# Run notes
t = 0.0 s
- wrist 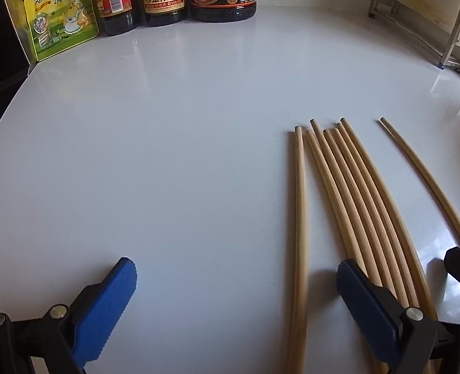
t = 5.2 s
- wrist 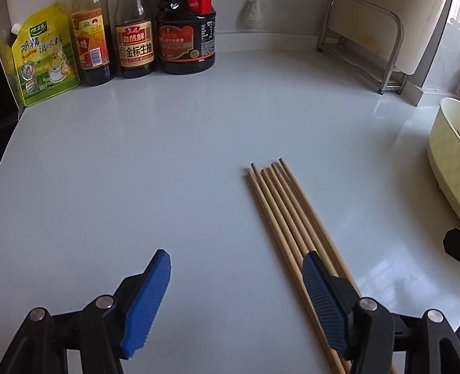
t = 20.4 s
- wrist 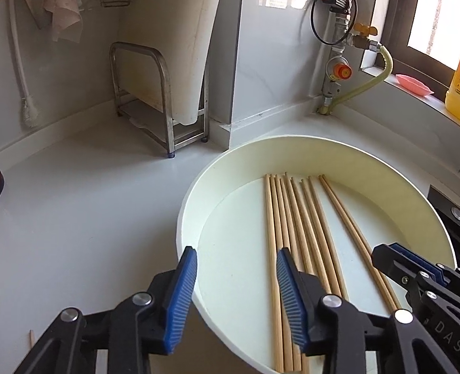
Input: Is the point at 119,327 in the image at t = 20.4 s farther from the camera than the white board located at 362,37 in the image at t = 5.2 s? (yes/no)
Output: no
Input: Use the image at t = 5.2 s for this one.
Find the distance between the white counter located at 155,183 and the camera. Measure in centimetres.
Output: 22.8 centimetres
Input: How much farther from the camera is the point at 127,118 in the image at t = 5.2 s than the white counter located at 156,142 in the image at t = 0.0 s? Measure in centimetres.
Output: 13.5 centimetres
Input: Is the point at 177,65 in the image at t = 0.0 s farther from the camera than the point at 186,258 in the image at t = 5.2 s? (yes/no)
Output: yes
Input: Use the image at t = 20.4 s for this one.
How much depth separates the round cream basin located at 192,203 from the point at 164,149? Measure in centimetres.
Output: 17.8 centimetres
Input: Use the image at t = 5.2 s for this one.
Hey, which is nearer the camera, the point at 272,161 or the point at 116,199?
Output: the point at 116,199
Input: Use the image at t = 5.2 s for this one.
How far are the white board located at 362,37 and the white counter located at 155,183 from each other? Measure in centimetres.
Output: 48.3 centimetres
